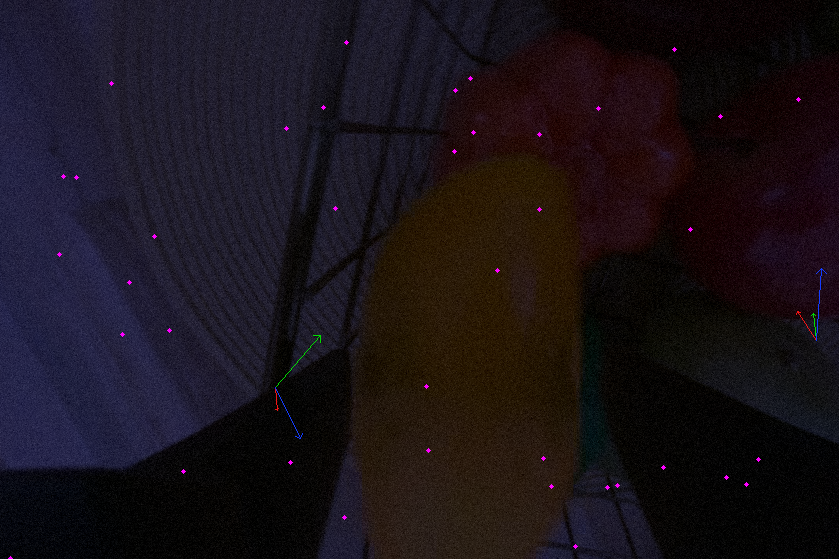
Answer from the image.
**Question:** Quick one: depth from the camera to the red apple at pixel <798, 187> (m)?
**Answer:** 0.141 meters

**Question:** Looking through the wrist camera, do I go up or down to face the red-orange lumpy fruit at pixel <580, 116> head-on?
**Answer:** up

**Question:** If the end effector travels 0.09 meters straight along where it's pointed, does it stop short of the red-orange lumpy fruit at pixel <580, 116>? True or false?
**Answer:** false

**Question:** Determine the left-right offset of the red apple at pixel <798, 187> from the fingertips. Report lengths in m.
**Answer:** 0.094 meters right

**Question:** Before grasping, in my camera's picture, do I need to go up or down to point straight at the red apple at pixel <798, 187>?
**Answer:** up

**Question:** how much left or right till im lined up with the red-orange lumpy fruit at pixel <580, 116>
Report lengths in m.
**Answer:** 0.033 meters right

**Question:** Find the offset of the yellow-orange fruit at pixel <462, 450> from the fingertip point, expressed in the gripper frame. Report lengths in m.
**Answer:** 0.003 meters left; 0.016 meters down; 0.006 meters back

